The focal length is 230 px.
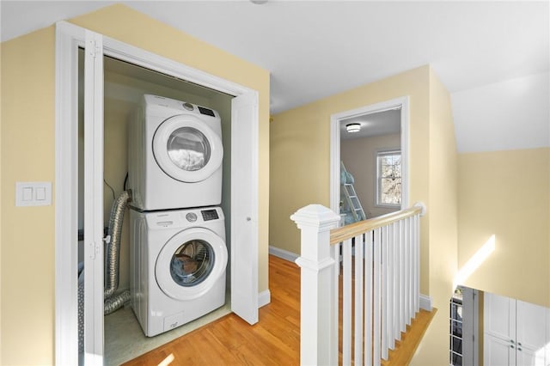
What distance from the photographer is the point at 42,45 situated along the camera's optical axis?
3.55 ft

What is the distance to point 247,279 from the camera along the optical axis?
1.93 m

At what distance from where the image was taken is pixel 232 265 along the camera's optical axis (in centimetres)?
209

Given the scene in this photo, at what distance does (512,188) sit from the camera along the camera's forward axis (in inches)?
107

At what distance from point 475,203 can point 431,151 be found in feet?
4.78

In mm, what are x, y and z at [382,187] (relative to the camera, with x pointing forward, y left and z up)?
(5137, -2432, -107)

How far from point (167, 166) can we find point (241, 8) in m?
1.20

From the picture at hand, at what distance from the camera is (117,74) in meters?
2.23

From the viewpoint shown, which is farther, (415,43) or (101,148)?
(415,43)

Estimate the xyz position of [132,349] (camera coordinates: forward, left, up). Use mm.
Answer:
(1604, 1001, -1171)

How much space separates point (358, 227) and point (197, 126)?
1480mm

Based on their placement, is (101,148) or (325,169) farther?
(325,169)

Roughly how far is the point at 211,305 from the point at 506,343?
4549 mm

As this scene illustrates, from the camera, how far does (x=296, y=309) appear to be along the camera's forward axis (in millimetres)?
2154

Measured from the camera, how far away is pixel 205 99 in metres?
2.77

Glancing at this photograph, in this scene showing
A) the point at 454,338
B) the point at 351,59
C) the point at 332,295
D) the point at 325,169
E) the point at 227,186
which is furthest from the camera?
the point at 454,338

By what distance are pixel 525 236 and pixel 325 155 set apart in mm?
2486

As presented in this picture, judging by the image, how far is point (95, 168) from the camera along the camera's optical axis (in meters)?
1.15

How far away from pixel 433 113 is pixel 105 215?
10.9ft

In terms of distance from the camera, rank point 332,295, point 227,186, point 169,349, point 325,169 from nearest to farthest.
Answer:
point 332,295, point 169,349, point 227,186, point 325,169

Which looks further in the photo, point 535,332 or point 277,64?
point 535,332

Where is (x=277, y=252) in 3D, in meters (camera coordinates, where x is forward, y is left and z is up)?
(3.55, -0.03, -1.08)

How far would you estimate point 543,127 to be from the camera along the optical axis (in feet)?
7.97
